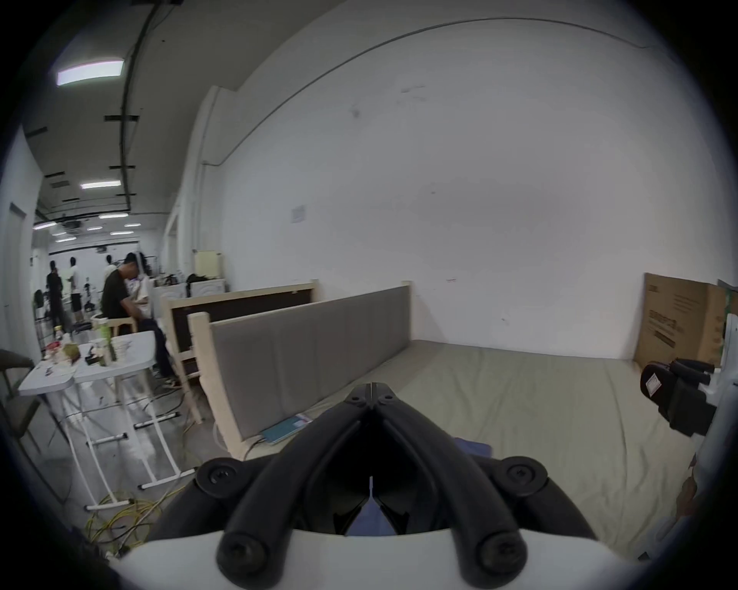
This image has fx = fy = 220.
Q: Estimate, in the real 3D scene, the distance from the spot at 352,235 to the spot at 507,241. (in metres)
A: Around 1.07m.
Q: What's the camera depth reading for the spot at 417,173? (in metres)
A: Around 1.25m.
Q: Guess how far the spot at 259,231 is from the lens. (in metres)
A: Around 2.37m.
